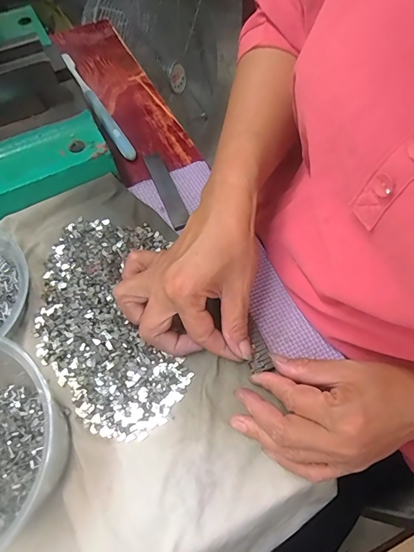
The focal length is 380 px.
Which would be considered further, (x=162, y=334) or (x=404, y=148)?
(x=162, y=334)

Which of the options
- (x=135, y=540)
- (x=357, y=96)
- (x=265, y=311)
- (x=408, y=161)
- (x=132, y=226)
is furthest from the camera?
(x=132, y=226)

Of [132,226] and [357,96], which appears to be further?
[132,226]

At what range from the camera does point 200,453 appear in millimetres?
267

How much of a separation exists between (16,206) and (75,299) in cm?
11.0

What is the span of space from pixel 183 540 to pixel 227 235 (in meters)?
0.211

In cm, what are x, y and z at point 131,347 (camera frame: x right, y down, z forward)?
(-5.9, 5.8, 30.0)

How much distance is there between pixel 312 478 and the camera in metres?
0.251

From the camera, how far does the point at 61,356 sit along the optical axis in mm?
305

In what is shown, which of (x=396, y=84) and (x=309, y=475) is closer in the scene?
(x=396, y=84)

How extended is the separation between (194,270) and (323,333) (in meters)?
0.119

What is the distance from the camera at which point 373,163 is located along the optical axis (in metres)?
0.201

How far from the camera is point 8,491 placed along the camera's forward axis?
0.811ft

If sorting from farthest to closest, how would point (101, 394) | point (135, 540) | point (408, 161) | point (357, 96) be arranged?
point (101, 394)
point (135, 540)
point (357, 96)
point (408, 161)

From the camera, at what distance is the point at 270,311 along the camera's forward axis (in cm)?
32.5

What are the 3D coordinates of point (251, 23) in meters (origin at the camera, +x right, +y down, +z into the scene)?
(0.039, -0.212, 0.335)

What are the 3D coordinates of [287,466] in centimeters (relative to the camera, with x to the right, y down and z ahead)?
(5.8, 13.7, 25.8)

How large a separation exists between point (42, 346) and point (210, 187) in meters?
0.187

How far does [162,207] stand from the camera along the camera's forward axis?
38.2 centimetres

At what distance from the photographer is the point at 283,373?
0.903ft

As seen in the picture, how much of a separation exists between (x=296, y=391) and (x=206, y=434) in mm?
75

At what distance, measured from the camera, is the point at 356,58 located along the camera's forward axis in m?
0.201

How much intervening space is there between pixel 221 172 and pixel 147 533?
0.854 ft
